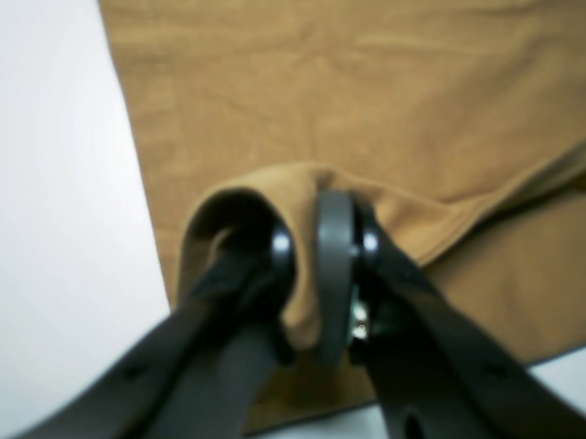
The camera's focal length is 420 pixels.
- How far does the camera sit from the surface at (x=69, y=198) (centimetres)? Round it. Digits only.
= 18
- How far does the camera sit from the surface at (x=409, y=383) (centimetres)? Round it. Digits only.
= 8
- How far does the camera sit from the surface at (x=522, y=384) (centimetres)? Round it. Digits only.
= 6
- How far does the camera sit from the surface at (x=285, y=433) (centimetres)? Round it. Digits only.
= 16
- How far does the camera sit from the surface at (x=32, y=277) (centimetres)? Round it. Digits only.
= 17
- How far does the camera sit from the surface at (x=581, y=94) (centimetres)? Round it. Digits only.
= 20
